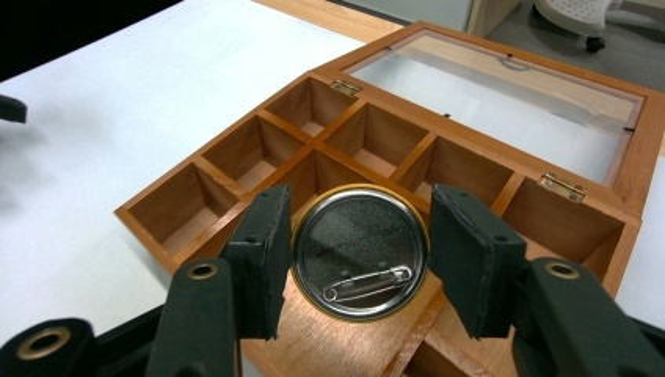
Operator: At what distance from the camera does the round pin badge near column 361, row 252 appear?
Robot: 9.4 cm.
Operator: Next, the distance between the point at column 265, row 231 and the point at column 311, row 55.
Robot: 38.2 cm.
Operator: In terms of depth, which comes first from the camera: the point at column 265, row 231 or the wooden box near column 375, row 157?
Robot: The point at column 265, row 231.
